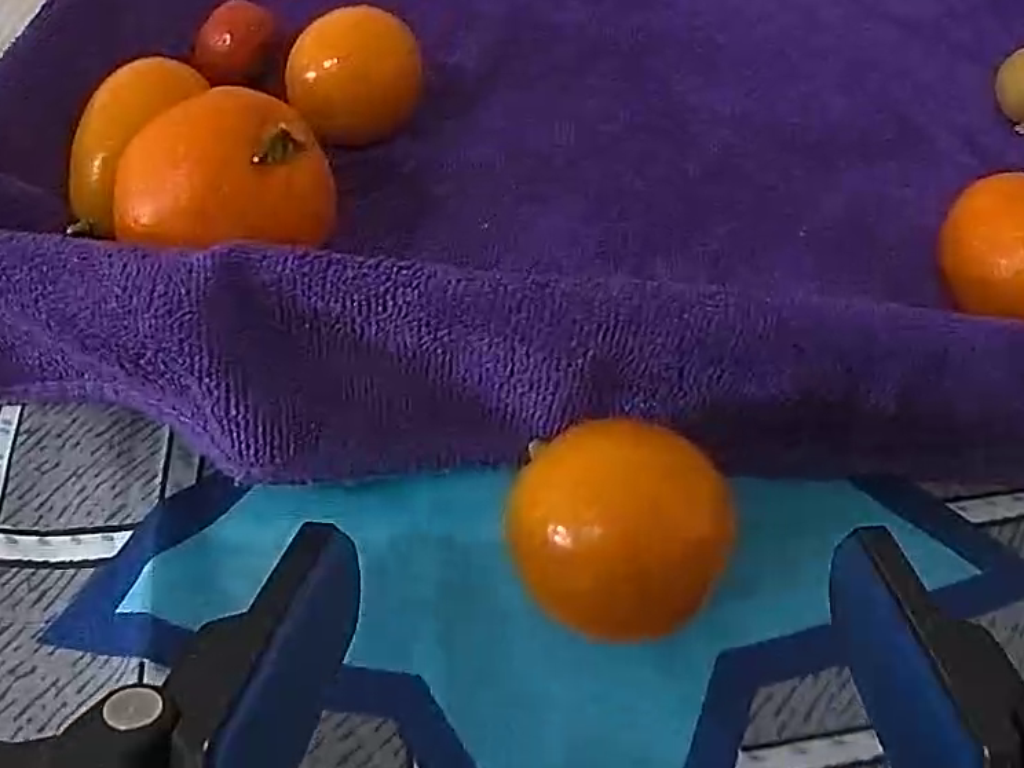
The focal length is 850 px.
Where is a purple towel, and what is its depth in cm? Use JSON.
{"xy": [679, 81], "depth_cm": 21.6}
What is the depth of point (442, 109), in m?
0.20
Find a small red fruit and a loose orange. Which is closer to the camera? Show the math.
Small red fruit: at (234, 36), depth ≈ 18.3 cm
Loose orange: at (620, 529), depth ≈ 11.5 cm
Comparison: 11.5 < 18.3
Answer: loose orange
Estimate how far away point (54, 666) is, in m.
0.11
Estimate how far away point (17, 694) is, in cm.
10.4
